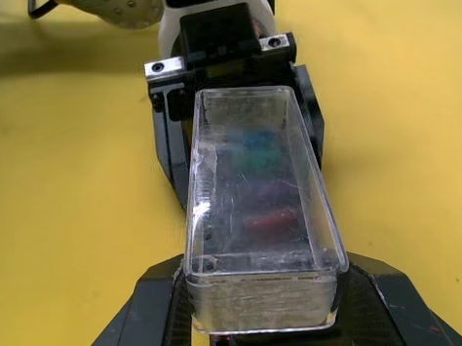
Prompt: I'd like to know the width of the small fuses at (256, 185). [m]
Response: Around 0.036 metres, I'd say.

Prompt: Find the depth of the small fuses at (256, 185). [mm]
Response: Roughly 109 millimetres from the viewpoint.

